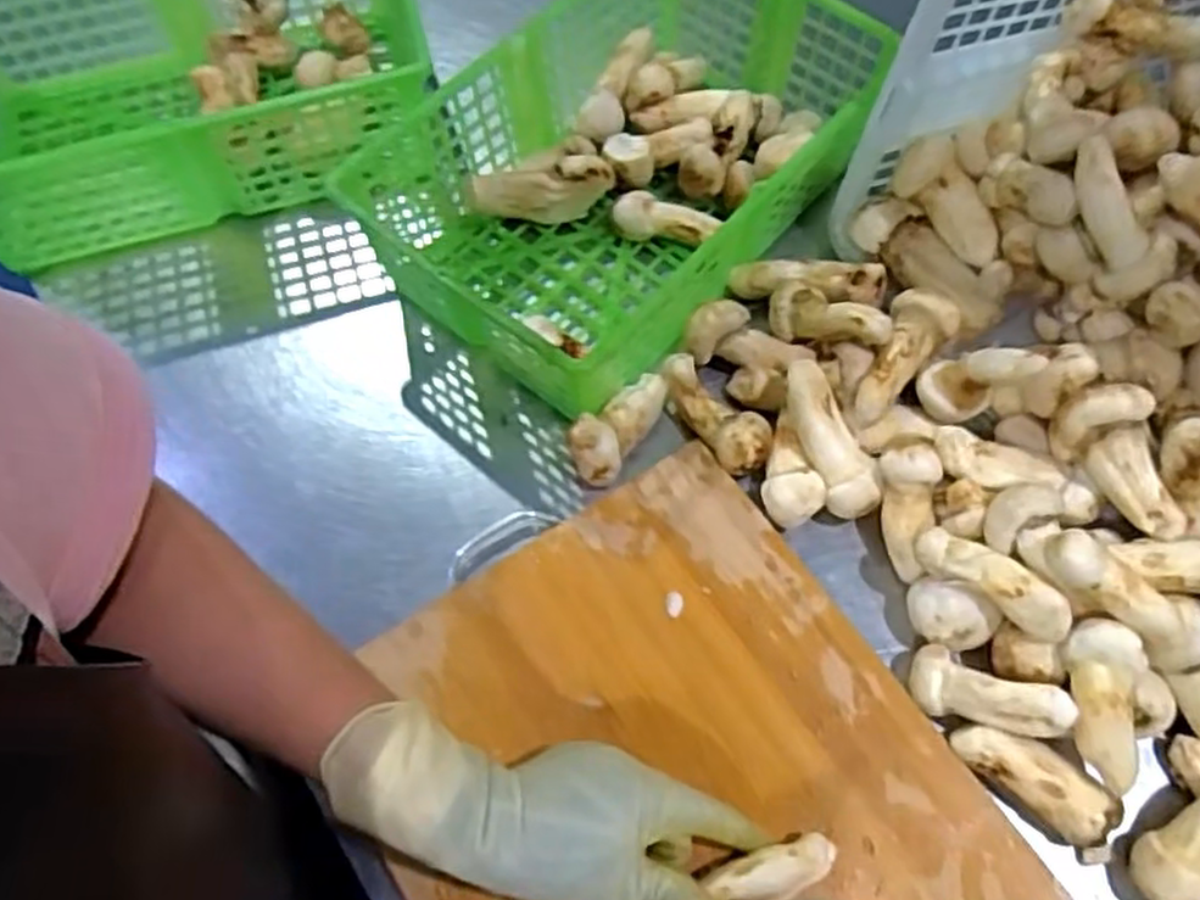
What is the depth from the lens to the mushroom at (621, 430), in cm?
56.8
